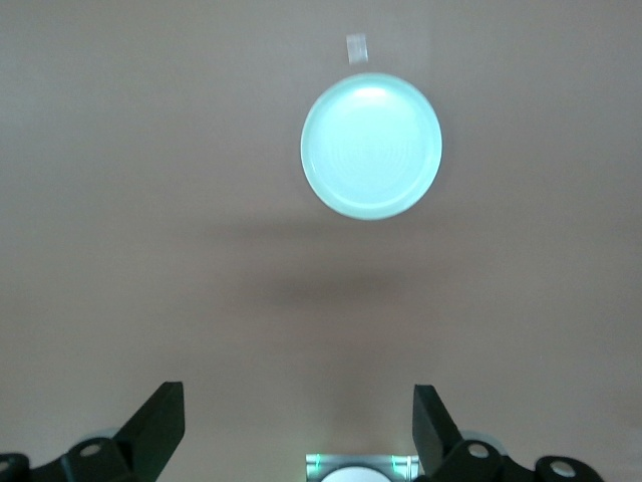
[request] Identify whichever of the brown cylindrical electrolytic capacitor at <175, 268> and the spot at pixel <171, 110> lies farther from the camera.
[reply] No brown cylindrical electrolytic capacitor in view
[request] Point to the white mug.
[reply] Not in the image
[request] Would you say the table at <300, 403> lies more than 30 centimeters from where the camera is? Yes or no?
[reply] Yes
